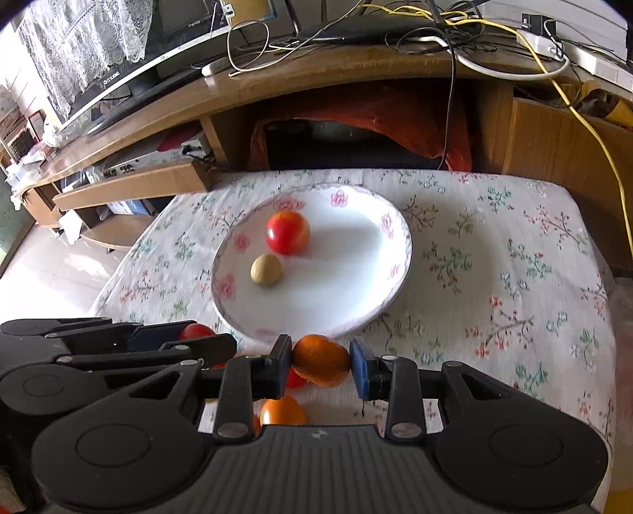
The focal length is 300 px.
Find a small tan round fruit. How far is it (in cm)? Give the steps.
Location: (267, 270)
Edge pixels: (266, 254), (266, 286)
Apparent span = 286 - 254 = 32 px
Actual span ~ 2.9 cm
Depth = focal length * actual span / apparent span = 300 * 2.9 / 32 = 27.2 cm
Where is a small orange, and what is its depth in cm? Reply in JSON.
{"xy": [319, 359], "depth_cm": 12.9}
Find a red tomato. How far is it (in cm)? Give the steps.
Location: (287, 227)
Edge pixels: (288, 210), (288, 254)
Apparent span = 254 - 210 = 44 px
Actual span ~ 4.2 cm
Depth = focal length * actual span / apparent span = 300 * 4.2 / 44 = 28.6 cm
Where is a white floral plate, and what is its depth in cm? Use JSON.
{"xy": [355, 263], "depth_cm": 27.0}
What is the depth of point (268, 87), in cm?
29.9
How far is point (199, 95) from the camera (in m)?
0.35
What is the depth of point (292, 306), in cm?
25.8
